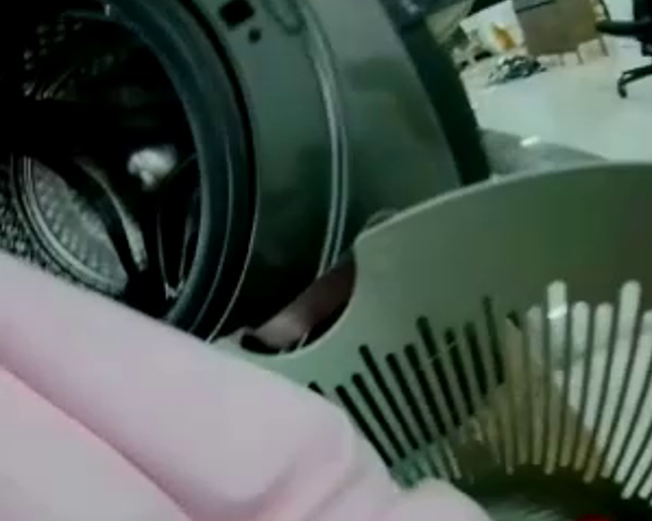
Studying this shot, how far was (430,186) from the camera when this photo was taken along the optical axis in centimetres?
25.9

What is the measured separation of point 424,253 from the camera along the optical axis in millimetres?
188

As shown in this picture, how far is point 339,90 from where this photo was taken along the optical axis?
0.715 ft

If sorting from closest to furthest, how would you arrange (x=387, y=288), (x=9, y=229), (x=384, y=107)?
(x=387, y=288) → (x=384, y=107) → (x=9, y=229)

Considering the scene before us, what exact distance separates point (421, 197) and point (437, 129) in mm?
51

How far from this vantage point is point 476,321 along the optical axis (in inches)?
7.87

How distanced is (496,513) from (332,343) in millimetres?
256

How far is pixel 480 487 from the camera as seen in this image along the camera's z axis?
0.26 metres

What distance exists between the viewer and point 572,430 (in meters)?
0.20

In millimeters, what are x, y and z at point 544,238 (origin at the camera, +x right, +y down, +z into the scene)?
(113, -17, 166)

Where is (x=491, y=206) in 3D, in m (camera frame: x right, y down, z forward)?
(0.084, -0.031, 0.170)

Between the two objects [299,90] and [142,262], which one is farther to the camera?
[142,262]

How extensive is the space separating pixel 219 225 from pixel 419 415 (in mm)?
203

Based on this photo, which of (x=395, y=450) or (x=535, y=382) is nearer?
(x=535, y=382)

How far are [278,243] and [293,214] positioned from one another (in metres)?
0.02

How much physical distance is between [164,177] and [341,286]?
554 mm

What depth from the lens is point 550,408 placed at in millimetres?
207

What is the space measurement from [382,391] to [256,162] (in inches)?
6.97

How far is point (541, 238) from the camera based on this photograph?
6.57 inches

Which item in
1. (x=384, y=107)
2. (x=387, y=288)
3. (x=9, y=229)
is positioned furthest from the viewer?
(x=9, y=229)

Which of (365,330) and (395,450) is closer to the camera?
(365,330)

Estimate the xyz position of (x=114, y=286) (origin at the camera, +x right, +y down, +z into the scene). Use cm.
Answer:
(-45.1, 3.3, 62.7)

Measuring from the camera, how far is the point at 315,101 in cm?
22.1
